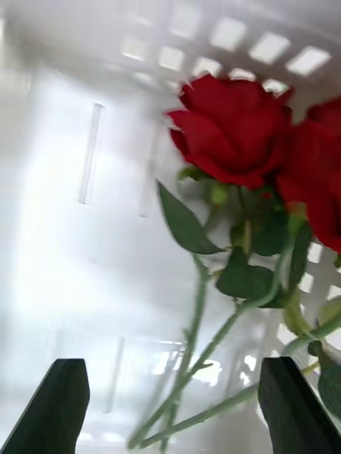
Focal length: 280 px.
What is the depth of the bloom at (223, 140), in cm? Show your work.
True span: about 5.8 cm
Edges: (215, 177), (239, 80)
Span in the image = sqrt((239 - 215)^2 + (177 - 80)^2) = 100 px
Distance = focal length * true span / span in the image = 280 * 5.8 / 100 = 16.2 cm
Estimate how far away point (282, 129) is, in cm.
16.3
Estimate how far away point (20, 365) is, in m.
0.226
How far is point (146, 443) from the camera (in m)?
0.251
